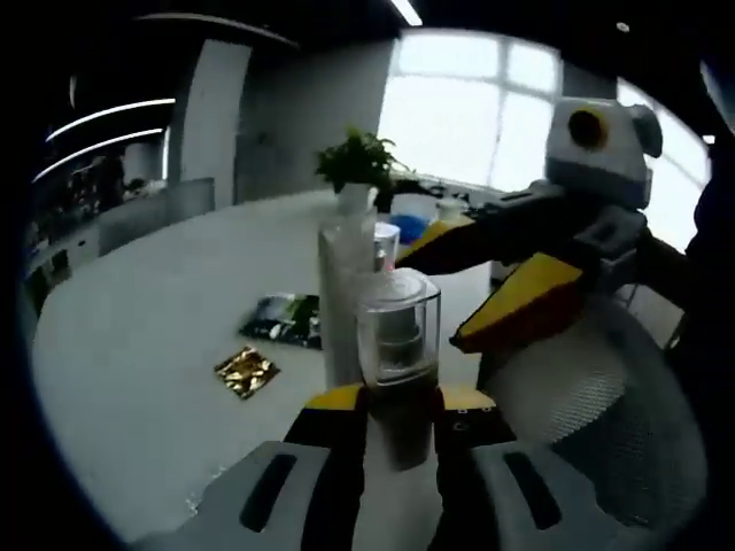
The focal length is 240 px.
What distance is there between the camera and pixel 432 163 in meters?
2.109

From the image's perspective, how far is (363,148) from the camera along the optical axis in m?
0.893

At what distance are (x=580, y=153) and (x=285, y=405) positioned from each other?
1.041ft

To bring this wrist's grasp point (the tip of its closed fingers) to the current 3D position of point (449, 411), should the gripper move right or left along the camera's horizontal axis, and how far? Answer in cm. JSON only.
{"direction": "right", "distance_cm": 2.4}

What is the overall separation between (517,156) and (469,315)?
2.139 m

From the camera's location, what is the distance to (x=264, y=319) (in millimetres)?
315

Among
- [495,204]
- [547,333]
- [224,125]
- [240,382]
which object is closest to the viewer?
[547,333]

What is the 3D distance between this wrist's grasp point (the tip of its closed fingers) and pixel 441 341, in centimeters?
22.1

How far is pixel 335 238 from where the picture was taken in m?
0.125

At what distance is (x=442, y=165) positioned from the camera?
209.0 cm

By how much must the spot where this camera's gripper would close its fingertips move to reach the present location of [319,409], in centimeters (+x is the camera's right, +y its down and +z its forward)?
(-2.5, -0.2, -4.2)

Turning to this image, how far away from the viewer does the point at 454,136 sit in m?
1.937

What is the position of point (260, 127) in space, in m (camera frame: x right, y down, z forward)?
(-1.706, -1.999, 2.335)

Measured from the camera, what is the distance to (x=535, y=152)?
173.5 centimetres

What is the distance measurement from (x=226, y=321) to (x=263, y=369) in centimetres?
11.9

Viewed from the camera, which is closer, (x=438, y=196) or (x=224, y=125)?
(x=438, y=196)

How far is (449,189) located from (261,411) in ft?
4.982

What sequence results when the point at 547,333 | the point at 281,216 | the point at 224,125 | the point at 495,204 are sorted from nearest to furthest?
the point at 547,333, the point at 495,204, the point at 281,216, the point at 224,125

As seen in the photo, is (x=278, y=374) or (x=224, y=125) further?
(x=224, y=125)

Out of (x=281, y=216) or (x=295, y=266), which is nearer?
(x=295, y=266)

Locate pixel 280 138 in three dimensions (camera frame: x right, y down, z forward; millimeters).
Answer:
(-1347, -1746, 2346)

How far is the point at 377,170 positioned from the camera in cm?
92.0

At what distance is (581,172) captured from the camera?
0.335 ft

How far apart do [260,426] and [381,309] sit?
206mm

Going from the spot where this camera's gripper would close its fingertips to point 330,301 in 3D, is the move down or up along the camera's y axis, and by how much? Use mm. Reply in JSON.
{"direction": "up", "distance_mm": 40}

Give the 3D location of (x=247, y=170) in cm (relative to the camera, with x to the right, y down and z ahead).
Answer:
(-195.9, -152.0, 262.0)

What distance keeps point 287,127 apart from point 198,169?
3.817ft
